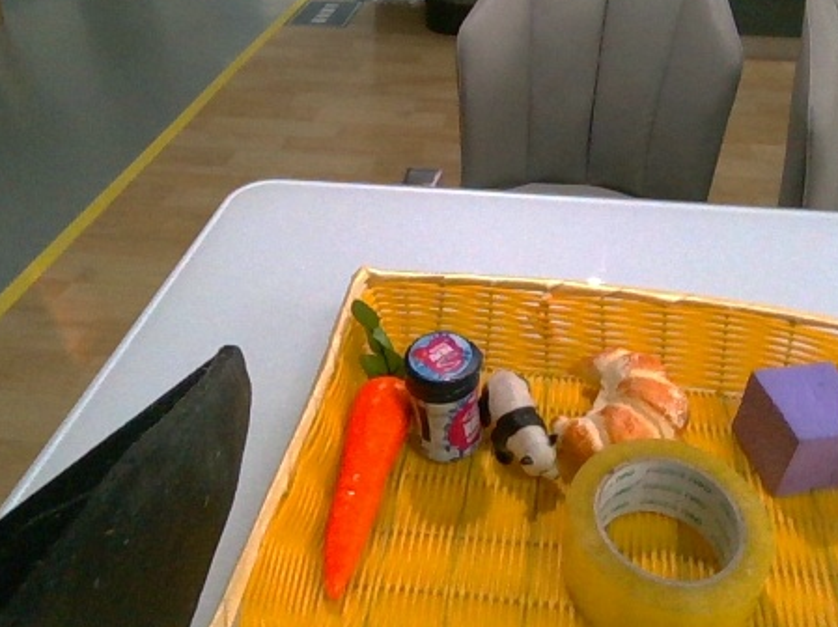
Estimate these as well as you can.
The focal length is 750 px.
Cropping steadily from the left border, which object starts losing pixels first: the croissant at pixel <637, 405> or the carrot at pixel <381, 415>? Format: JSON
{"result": "the carrot"}

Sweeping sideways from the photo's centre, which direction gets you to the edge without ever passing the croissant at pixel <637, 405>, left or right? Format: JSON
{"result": "left"}

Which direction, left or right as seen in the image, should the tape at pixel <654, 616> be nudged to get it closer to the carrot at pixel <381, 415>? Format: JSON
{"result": "left"}

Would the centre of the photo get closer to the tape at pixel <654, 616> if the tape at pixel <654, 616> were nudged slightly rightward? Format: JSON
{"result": "no"}

